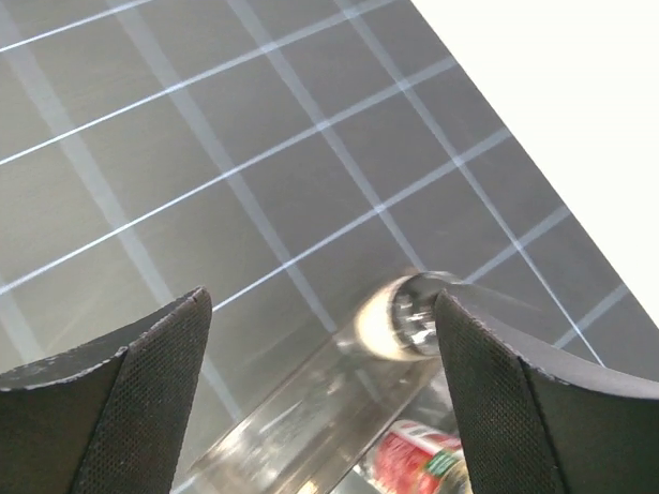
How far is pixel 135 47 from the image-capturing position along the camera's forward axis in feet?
1.362

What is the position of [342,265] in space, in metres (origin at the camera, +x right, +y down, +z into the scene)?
(0.012, 0.017, 0.401)

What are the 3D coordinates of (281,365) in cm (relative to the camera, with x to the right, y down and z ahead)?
(-4.2, 10.4, 36.8)

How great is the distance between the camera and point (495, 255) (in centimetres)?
43.3

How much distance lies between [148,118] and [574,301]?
469 millimetres

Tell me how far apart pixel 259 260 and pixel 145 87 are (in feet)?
0.674

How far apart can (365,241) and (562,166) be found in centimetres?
24.1

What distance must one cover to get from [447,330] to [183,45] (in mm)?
416

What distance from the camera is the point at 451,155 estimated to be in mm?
453

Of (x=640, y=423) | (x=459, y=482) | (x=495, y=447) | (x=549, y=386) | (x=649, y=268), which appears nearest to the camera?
(x=640, y=423)

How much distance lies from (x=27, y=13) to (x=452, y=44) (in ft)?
1.460

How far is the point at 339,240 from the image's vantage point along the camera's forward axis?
0.406 m

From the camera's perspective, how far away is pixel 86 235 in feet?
1.194

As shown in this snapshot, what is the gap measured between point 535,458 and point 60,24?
1.690 ft

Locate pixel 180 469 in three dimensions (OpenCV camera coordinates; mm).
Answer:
(-120, 179, 333)

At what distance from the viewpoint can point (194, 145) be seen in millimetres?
402

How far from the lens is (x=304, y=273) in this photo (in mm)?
392

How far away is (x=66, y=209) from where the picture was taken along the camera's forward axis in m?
0.366

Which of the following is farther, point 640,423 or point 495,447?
point 495,447

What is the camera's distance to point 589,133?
1.364 ft

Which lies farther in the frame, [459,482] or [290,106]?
[290,106]

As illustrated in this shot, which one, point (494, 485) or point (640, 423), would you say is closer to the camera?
point (640, 423)

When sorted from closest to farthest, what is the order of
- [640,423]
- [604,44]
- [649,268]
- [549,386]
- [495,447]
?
1. [640,423]
2. [549,386]
3. [495,447]
4. [604,44]
5. [649,268]
